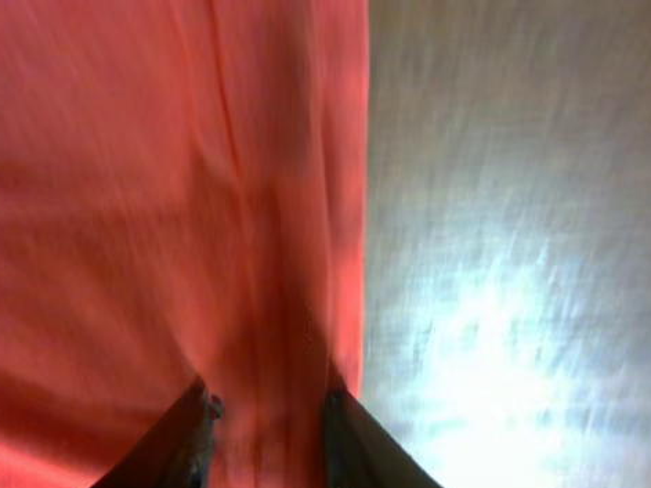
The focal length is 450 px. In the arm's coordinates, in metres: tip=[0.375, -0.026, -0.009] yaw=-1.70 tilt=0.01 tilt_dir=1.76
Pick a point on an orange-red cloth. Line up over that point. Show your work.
Orange-red cloth: pixel (96, 151)
Where the gripper would land: (264, 412)
Error right in the picture: about -0.029 m
Error up in the picture: about 0.055 m
Picture right, in the arm's axes = (cos(yaw), sin(yaw)) = (cos(-1.70), sin(-1.70)) = (-0.129, -0.992)
Picture up, in the arm's axes = (-sin(yaw), cos(yaw)) = (0.992, -0.129)
Move = error right * picture right + error up * picture up = -0.029 * (-0.129, -0.992) + 0.055 * (0.992, -0.129) = (0.058, 0.022) m
New position = tip + move = (0.375, -0.026) + (0.058, 0.022) = (0.433, -0.004) m
Length of the move = sqrt(0.058^2 + 0.022^2) = 0.062 m
Lined up before moving (within 0.02 m)? 0.062 >= 0.02, so no
